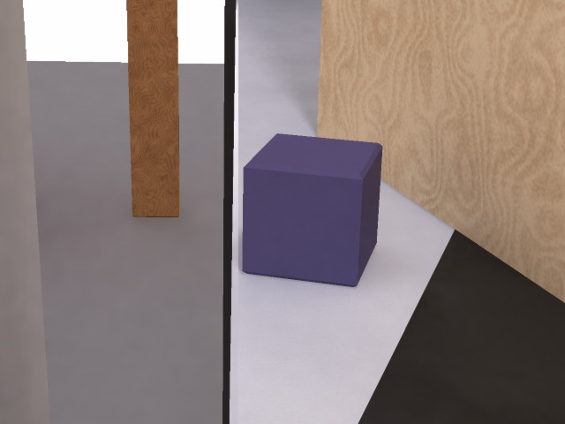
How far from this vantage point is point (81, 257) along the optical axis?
2577 millimetres

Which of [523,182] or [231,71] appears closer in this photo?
[523,182]

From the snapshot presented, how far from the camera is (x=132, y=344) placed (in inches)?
84.47

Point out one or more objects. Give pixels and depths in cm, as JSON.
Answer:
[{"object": "block", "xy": [311, 208], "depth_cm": 29.6}]

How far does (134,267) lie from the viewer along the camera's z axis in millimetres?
2528

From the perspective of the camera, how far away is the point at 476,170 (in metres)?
0.332

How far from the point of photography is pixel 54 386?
1973 millimetres

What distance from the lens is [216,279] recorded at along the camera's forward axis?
246.9 centimetres

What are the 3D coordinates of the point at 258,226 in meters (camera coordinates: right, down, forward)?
(-0.007, 0.004, 0.302)

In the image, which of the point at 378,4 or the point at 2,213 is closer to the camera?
the point at 378,4

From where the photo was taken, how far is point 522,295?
0.299 m

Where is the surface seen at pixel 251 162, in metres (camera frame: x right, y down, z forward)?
(-0.009, -0.015, 0.298)

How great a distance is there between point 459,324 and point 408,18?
0.432 feet

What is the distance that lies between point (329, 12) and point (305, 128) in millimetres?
62

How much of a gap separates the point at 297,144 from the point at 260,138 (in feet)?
0.444

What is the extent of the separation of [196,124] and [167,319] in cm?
163.4

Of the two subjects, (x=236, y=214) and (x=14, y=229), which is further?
(x=14, y=229)

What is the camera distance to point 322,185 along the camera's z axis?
293mm
